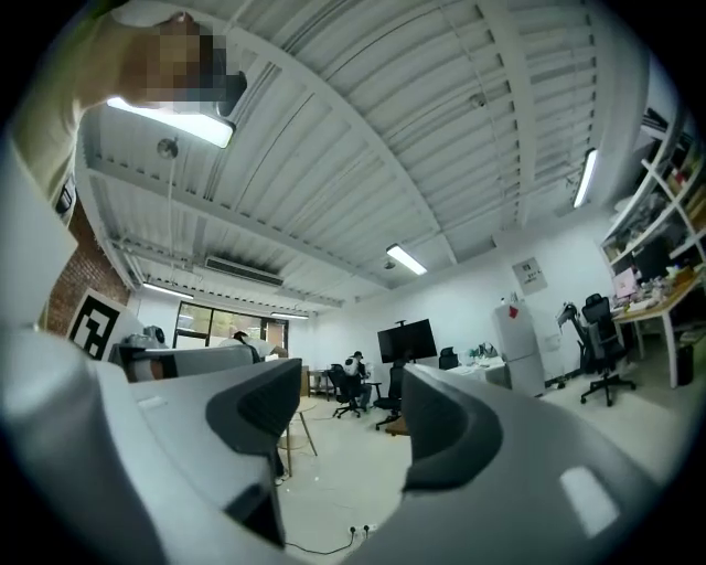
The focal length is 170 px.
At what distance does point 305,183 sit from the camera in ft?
6.209

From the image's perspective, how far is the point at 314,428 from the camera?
7.271 ft

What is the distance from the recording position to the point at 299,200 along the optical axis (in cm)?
208.4

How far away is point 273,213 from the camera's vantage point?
2.205 m
